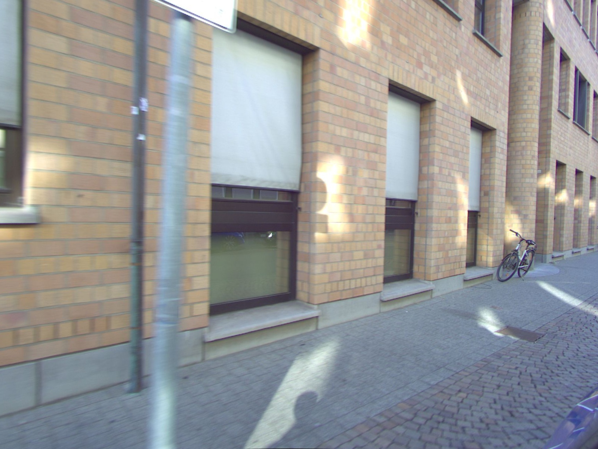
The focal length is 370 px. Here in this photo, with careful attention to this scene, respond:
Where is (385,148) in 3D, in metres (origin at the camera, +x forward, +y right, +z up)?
(5.64, 1.30, 1.11)

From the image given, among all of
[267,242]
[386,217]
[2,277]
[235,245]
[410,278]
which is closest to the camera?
[2,277]

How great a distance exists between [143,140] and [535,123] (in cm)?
1109

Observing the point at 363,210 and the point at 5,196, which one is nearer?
the point at 5,196

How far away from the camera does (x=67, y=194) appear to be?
2847 mm

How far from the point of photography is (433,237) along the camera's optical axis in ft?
22.2

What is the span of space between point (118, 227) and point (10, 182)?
0.87 meters

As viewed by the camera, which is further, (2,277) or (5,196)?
(5,196)

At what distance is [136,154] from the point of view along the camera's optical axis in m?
3.02

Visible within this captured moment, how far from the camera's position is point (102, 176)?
3021 millimetres

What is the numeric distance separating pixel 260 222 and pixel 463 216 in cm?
480

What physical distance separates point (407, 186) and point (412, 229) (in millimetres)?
821

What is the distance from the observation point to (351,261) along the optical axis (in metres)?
5.18

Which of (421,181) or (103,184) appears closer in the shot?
(103,184)

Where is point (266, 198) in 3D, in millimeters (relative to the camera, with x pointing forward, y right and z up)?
(4588, -402, 304)

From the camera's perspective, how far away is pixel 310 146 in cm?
483

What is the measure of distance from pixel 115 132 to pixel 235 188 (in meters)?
1.66

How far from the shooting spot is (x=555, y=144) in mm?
12604

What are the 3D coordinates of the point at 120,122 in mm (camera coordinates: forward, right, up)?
(3085, -1504, 826)

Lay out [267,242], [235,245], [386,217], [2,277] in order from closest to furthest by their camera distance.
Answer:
[2,277]
[235,245]
[267,242]
[386,217]

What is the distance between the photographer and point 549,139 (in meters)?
12.5

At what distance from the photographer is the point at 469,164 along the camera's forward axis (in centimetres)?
843

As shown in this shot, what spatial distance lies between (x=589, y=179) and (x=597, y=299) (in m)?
12.0
